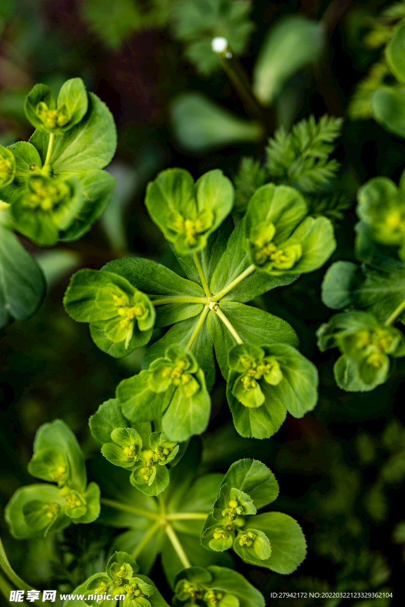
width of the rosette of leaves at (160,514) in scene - 2.1 inches
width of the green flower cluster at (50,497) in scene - 0.9 inches
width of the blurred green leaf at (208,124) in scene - 0.9 inches
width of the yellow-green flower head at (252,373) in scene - 0.6 inches
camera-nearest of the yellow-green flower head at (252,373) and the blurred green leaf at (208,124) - the yellow-green flower head
